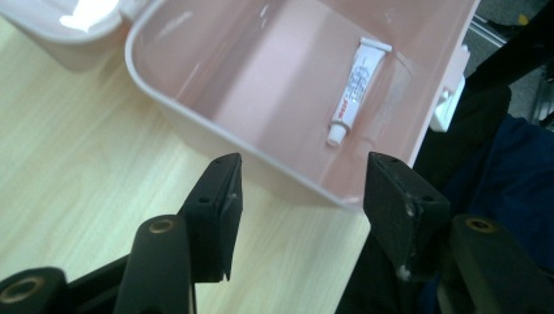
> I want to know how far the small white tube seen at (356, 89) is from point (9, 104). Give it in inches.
11.8
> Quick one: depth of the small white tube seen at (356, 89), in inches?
11.0
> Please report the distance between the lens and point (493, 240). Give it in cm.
6.2
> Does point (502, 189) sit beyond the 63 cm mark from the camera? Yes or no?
no
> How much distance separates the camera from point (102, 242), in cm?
23.0
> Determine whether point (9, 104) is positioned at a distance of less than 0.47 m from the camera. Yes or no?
yes
